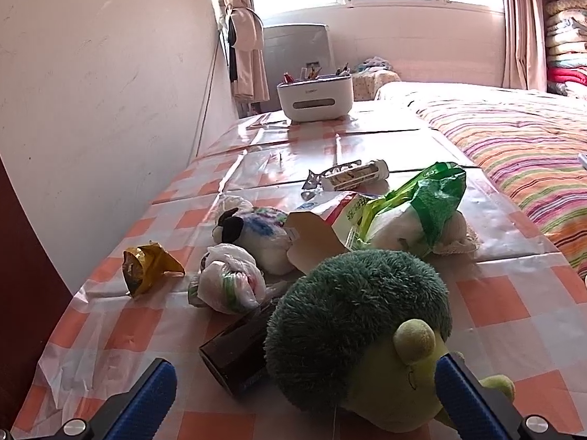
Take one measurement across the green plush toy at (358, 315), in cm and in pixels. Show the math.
Physical size: about 8.8 cm
Opposite edges: (358, 250), (358, 416)
Size in the image = 416 - 250 = 166 px
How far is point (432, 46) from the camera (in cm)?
208.6
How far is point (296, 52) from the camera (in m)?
1.79
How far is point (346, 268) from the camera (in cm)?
15.6
